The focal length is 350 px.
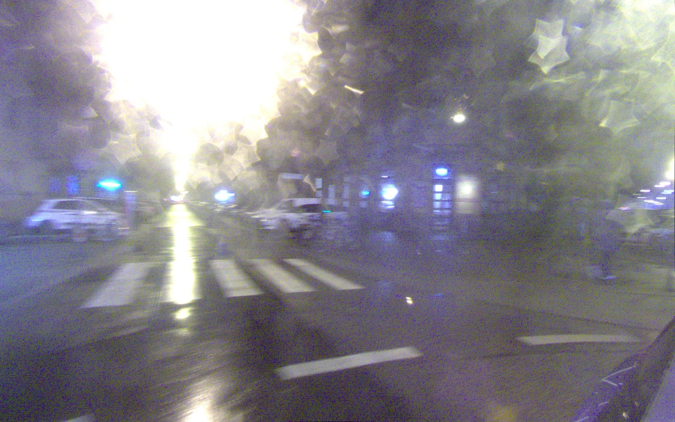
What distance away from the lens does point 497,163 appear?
20205mm

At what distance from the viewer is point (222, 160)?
134 feet

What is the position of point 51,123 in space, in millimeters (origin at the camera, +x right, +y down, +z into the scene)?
(-20488, -5837, 25370)

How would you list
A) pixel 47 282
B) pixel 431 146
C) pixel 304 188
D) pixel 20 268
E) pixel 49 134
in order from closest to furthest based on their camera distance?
pixel 47 282
pixel 20 268
pixel 431 146
pixel 49 134
pixel 304 188

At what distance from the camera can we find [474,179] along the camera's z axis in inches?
732

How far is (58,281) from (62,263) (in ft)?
6.88

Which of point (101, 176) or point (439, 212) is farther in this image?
point (101, 176)

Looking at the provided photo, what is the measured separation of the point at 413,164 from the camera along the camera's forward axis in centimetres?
1905

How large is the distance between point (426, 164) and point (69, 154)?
2946 cm

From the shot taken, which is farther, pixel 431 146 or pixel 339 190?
pixel 339 190

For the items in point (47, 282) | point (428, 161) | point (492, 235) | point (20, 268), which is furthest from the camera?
point (428, 161)

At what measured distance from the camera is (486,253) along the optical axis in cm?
1099

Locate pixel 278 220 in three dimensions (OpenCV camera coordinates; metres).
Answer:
(-2.78, 0.66, 17.85)

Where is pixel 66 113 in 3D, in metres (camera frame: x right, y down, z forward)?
(-22.17, -7.50, 29.08)

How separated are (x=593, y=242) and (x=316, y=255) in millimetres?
7020

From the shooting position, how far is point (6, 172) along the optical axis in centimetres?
1878

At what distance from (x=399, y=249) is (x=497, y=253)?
3091 mm

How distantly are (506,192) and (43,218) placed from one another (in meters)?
24.2

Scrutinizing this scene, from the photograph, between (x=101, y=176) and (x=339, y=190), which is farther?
(x=101, y=176)

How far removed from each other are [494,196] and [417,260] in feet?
45.4

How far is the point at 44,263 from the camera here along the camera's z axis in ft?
26.4

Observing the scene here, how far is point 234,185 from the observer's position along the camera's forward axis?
77276mm

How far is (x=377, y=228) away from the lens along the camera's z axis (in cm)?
2024
